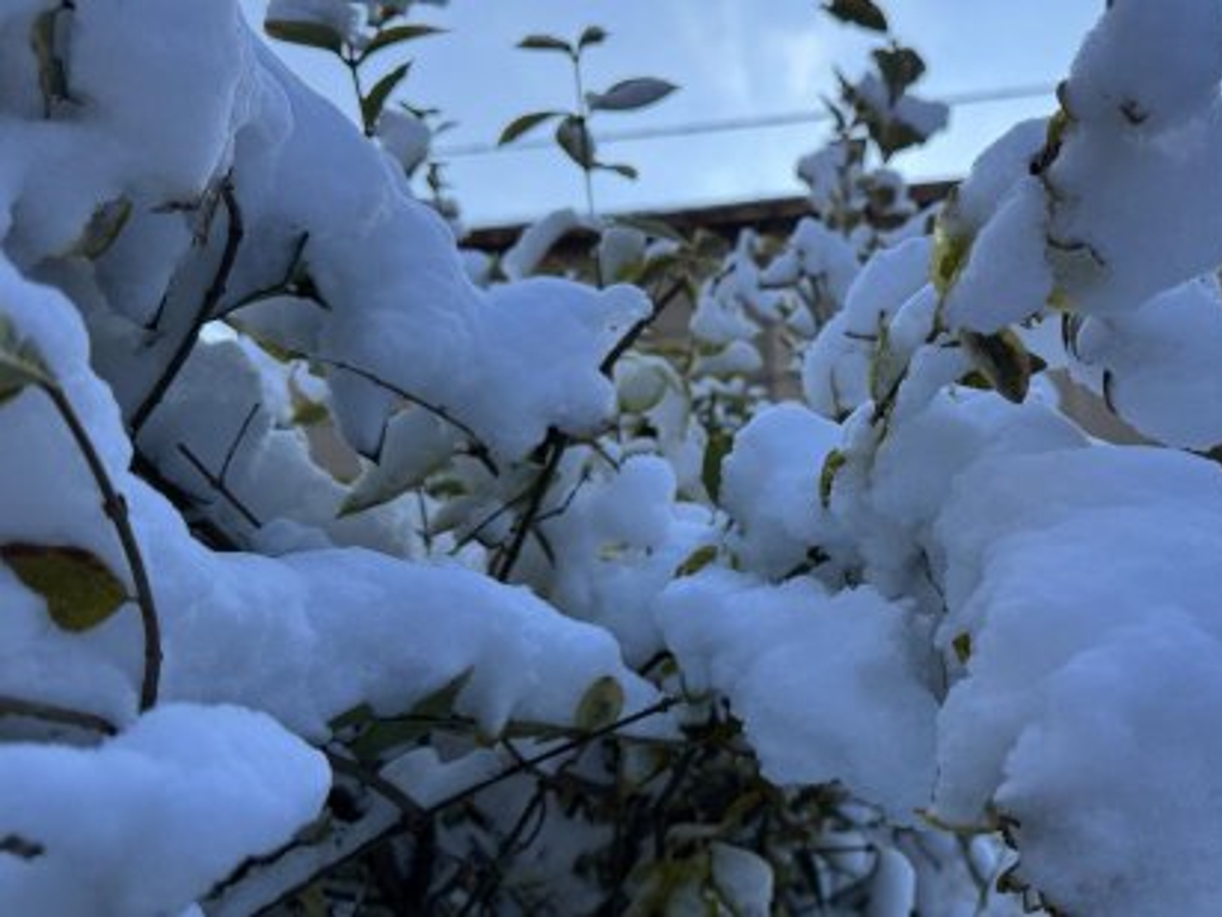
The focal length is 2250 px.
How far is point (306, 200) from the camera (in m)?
1.048
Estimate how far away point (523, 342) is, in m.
1.129
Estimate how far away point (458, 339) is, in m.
1.090
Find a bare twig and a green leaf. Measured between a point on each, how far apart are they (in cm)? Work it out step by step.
Bare twig: pixel (464, 793), depth ≈ 109.8 cm
Green leaf: pixel (630, 96), depth ≈ 147.0 cm
Difference in the image plane ≈ 40.5 cm
Depth difference = 147.0 - 109.8 = 37.2 cm
Total distance = √(difference in the image plane² + depth difference²) = √(40.5² + 37.2²) = 55.0 cm
